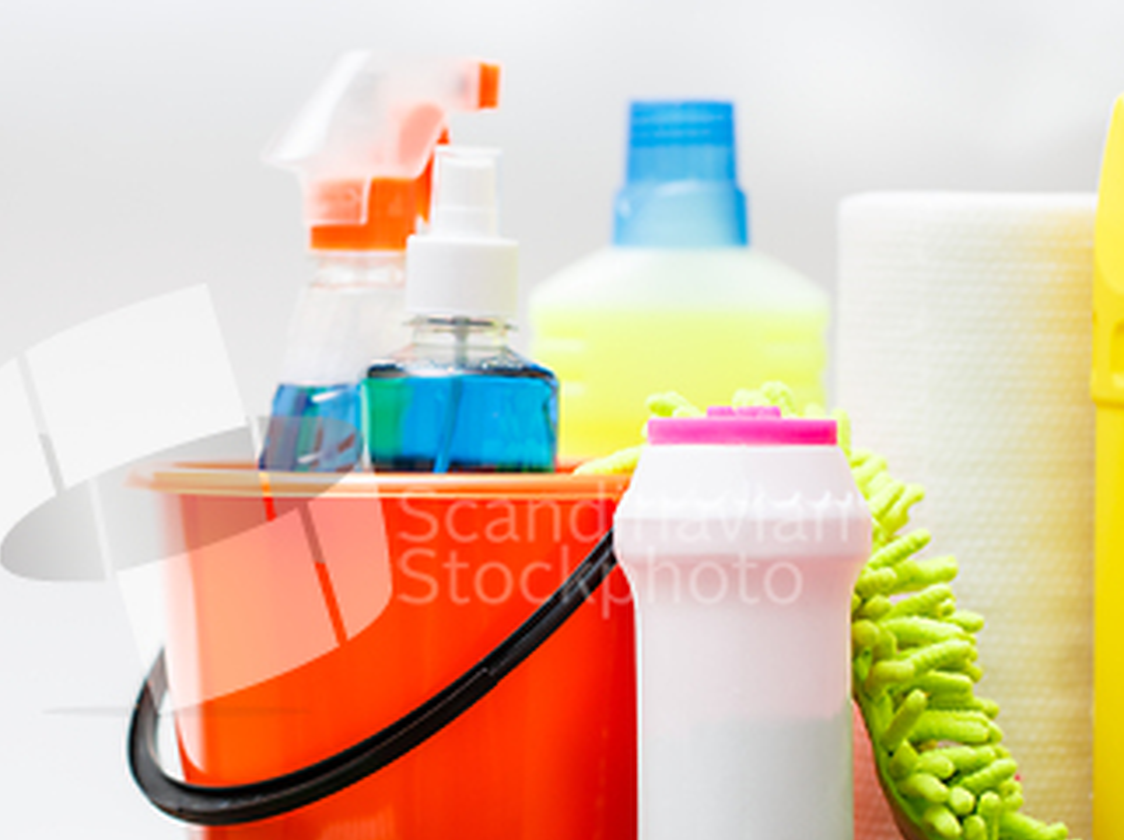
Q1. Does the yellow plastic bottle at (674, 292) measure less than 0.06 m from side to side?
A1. no

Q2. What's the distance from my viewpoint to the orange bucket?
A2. The depth at the orange bucket is 0.878 m.

